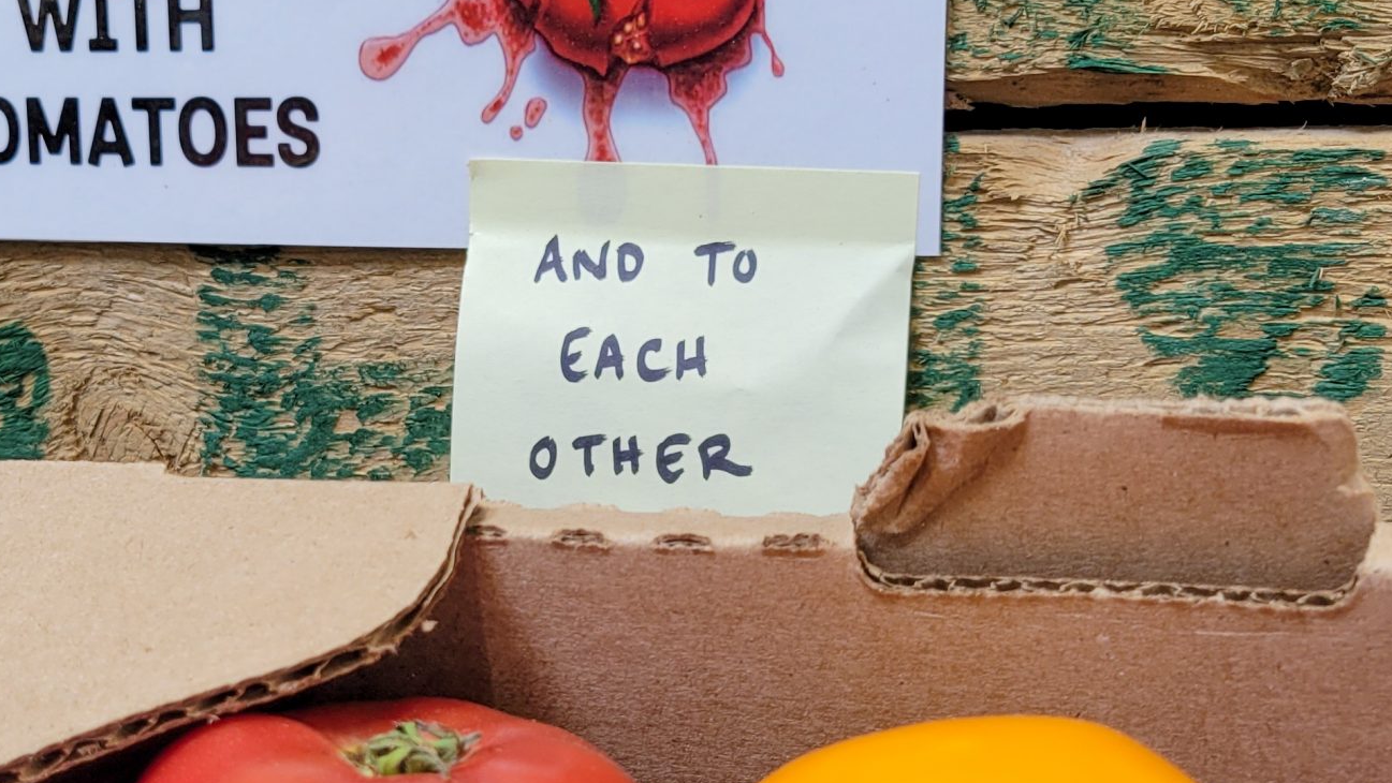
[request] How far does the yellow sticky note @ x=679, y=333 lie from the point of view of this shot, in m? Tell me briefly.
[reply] The distance from the camera to the yellow sticky note @ x=679, y=333 is 0.398 m.
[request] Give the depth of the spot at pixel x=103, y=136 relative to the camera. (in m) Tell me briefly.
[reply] The distance between the lens and the spot at pixel x=103, y=136 is 0.413 m.
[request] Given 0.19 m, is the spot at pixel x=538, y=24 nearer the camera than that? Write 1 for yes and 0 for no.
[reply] 0
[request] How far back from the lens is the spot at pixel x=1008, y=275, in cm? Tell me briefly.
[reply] From the lens, the spot at pixel x=1008, y=275 is about 38.8 cm away.
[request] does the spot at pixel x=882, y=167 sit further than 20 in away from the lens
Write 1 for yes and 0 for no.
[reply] 0
